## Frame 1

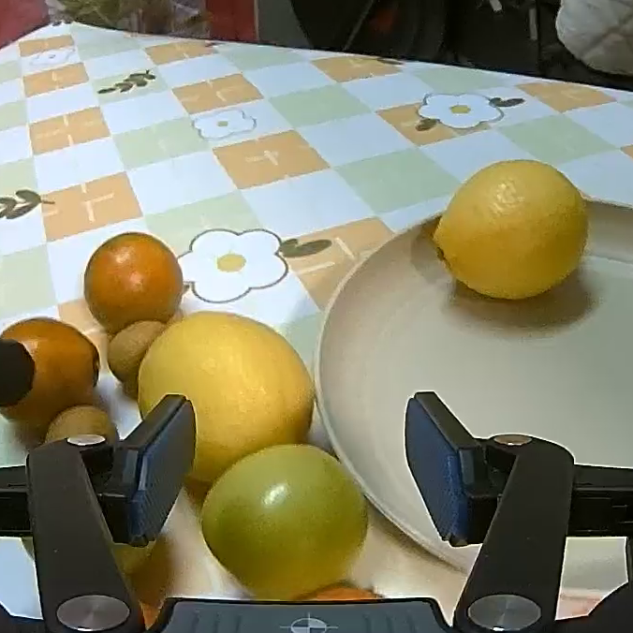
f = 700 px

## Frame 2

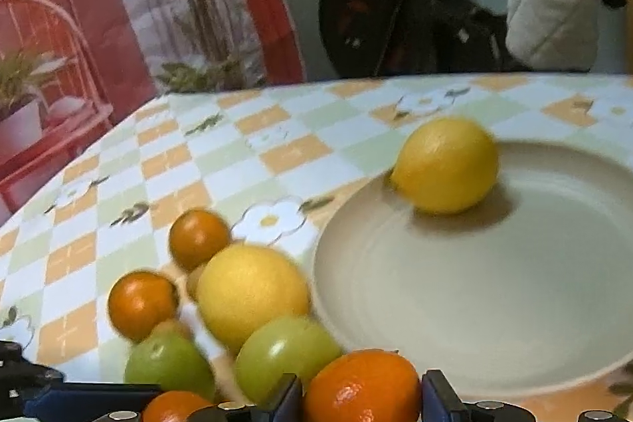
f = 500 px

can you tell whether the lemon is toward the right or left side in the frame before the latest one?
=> right
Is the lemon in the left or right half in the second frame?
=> right
